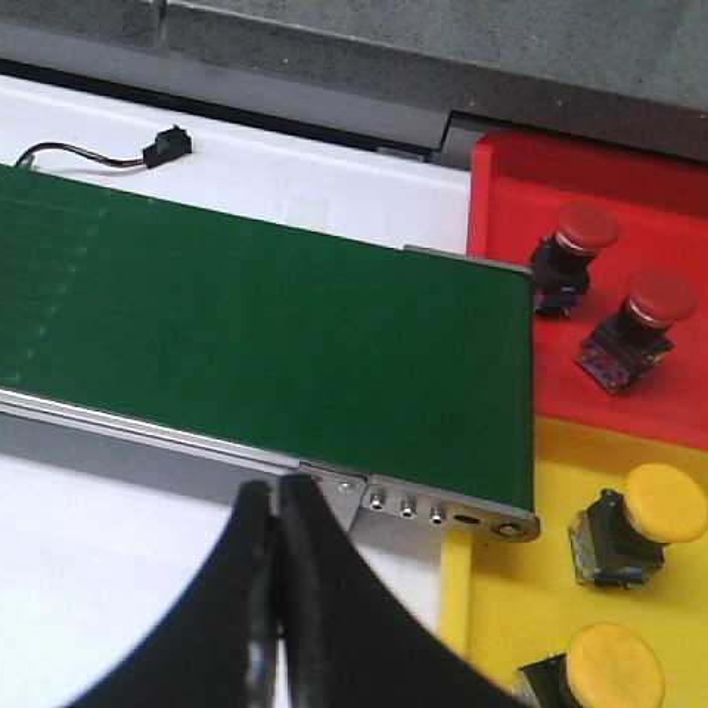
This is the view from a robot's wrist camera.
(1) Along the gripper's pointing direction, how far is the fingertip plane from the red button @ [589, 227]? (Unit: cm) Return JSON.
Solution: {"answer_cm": 33.6}
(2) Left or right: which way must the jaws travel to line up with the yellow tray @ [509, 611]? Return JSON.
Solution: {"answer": "right"}
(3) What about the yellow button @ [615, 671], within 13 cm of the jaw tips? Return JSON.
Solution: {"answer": false}
